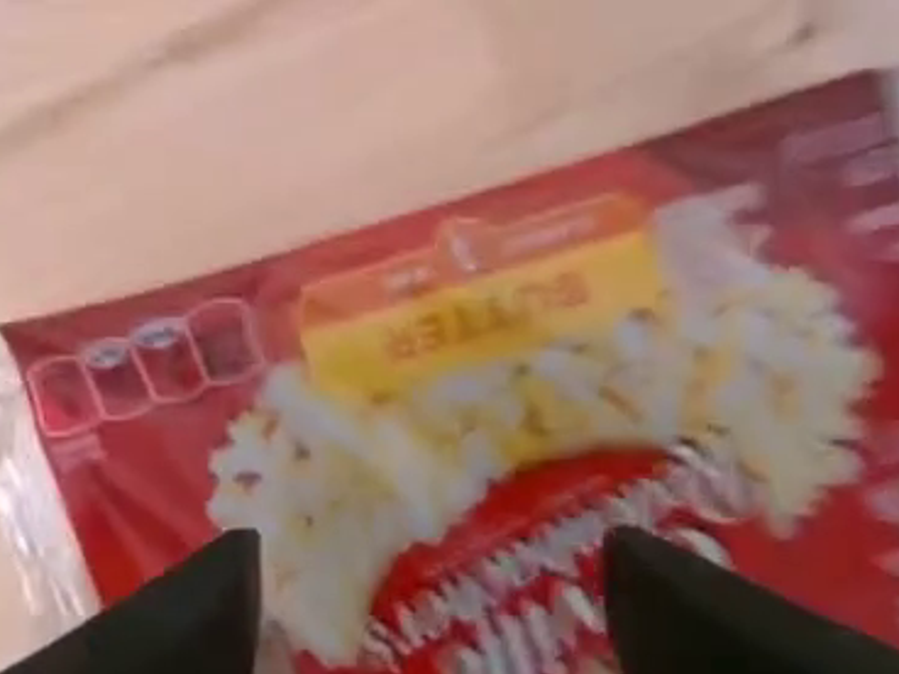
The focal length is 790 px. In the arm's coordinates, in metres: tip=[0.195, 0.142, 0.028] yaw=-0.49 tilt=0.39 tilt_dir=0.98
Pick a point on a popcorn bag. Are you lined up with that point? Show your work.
Popcorn bag: at (448, 382)
Where the gripper would land: (422, 558)
Gap right in the picture ≈ 0.005 m
Gap up in the picture ≈ 0.029 m
Picture right, in the arm's axes = (cos(yaw), sin(yaw)) = (cos(-0.49), sin(-0.49)) = (0.882, -0.471)
Picture up, in the arm's axes = (-sin(yaw), cos(yaw)) = (0.471, 0.882)
Move = gap right × picture right + gap up × picture up = 0.005 × (0.882, -0.471) + 0.029 × (0.471, 0.882) = (0.018, 0.023) m
Goal = tip + move = (0.195, 0.142) + (0.018, 0.023) = (0.213, 0.165) m
Length of the move = √(0.018² + 0.023²) = 0.029 m
Lined up (within 0.02 m)? 0.029 ≥ 0.02, so no
